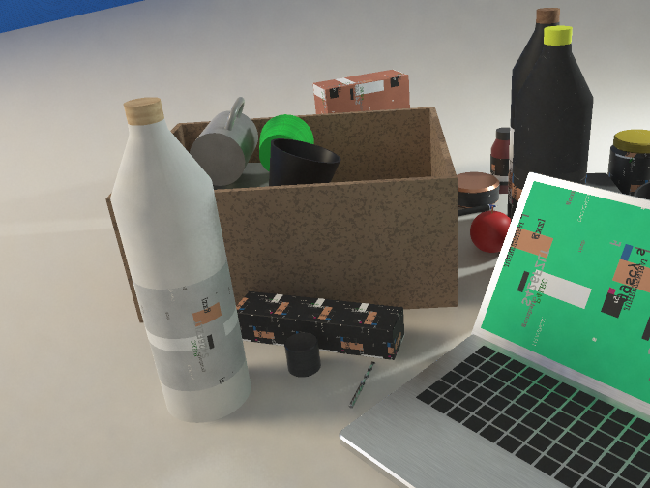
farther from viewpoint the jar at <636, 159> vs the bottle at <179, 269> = jar
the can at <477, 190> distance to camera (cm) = 101
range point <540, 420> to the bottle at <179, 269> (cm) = 35
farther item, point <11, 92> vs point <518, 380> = point <11, 92>
